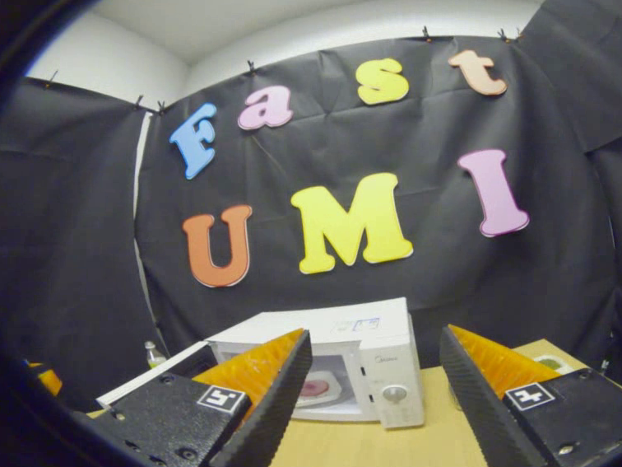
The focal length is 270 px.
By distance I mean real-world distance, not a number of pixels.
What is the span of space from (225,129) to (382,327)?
0.983 metres

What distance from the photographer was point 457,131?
0.698 metres

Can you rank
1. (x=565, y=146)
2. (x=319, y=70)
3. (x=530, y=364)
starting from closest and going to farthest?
(x=530, y=364)
(x=565, y=146)
(x=319, y=70)

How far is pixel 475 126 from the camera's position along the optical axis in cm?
68.1

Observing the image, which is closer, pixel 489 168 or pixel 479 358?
pixel 479 358

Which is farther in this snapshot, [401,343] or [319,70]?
[319,70]

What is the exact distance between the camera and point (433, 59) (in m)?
0.760

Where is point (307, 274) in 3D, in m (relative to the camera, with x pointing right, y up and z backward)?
(-0.013, -0.140, -0.792)

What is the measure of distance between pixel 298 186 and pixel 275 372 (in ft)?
2.580

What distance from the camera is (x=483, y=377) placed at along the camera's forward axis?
7.7 centimetres

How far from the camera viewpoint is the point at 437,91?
74.0 centimetres

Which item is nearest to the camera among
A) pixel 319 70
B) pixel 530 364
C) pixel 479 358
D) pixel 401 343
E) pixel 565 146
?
pixel 530 364

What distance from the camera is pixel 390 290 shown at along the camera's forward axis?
2.330 ft

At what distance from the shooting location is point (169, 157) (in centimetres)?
104.1

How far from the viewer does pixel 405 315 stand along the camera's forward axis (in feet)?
1.550

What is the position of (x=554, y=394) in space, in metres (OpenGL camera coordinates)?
(0.076, -0.064, -0.044)

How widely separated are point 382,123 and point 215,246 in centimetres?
73.7

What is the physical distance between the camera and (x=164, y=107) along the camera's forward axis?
43.85 inches

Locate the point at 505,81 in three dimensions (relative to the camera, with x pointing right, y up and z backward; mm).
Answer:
(690, 660, -641)

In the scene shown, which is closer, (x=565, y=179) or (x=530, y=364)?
(x=530, y=364)

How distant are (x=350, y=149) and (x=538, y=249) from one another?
69.8cm

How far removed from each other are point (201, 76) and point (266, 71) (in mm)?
922

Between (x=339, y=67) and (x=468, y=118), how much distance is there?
553mm
